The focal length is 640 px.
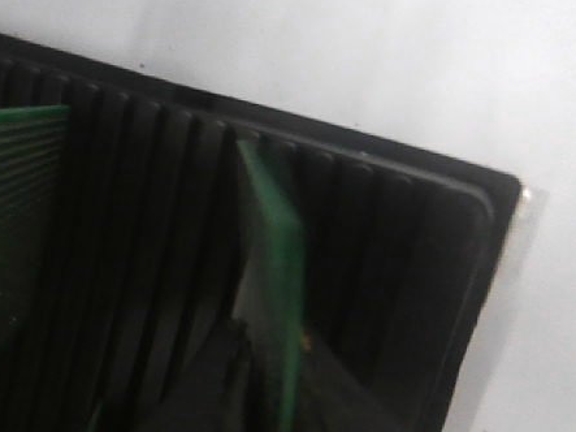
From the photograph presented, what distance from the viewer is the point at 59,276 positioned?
6.83 inches

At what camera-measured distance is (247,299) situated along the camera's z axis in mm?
141

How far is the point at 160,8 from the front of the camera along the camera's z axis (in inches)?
7.99

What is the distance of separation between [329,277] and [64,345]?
7.8 centimetres

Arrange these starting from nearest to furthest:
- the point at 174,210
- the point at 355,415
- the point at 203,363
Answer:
the point at 355,415, the point at 203,363, the point at 174,210

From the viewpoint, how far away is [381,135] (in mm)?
186

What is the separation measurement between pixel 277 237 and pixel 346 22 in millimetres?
104

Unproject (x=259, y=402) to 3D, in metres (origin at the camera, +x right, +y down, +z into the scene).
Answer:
(-0.005, 0.033, 0.111)

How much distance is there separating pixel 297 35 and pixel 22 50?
0.087 meters

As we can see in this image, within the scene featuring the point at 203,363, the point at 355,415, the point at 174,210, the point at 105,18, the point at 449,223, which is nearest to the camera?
the point at 355,415

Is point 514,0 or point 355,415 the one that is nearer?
point 355,415

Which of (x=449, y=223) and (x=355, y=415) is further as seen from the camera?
(x=449, y=223)

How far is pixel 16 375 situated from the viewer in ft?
0.590

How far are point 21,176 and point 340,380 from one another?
87 mm

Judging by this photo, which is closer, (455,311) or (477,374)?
(455,311)

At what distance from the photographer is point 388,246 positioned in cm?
14.9

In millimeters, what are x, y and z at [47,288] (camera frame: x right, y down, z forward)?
(-67, 20, 175)

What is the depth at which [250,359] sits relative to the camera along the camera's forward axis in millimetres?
117

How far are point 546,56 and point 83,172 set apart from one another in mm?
128

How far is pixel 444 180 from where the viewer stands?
150 mm

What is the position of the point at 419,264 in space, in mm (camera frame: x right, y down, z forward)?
(30, 11, 147)

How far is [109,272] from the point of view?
170 millimetres

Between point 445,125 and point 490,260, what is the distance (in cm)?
3.9
